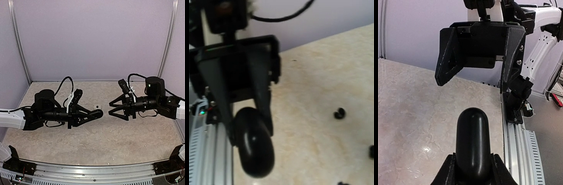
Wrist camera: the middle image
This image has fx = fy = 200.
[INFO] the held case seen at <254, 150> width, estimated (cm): 2.3
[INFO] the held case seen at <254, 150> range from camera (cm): 11.8
